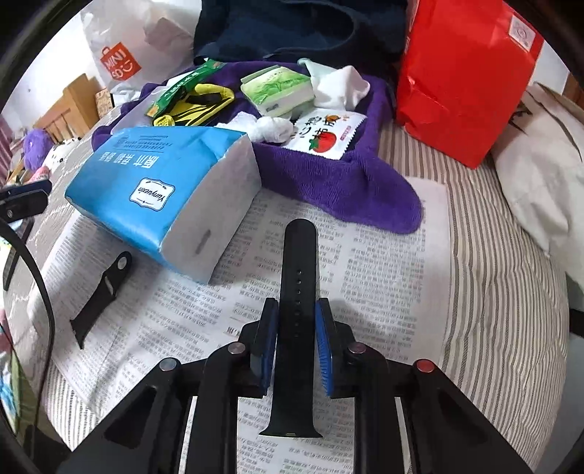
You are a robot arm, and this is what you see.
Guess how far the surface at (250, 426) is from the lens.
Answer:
91 millimetres
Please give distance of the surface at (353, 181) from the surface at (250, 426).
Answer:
155 millimetres
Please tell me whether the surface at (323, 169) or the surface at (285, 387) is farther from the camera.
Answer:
the surface at (323, 169)
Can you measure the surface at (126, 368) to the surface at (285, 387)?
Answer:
107 millimetres
